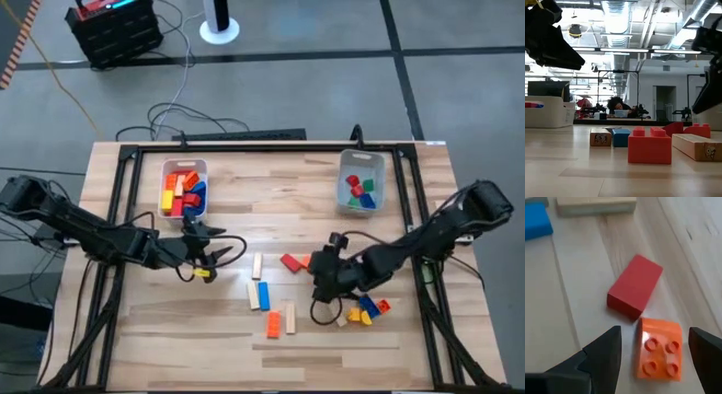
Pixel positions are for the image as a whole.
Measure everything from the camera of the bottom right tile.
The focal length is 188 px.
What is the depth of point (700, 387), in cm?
15.1
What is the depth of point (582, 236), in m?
0.178
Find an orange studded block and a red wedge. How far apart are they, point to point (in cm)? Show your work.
Orange studded block: at (661, 350), depth ≈ 13.4 cm
Red wedge: at (634, 286), depth ≈ 15.0 cm
Offset in the image plane ≈ 5.1 cm
Depth offset = 15.0 - 13.4 = 1.6 cm
Distance = √(offset in the image plane² + depth offset²) = √(5.1² + 1.6²) = 5.3 cm
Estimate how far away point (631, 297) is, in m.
0.141
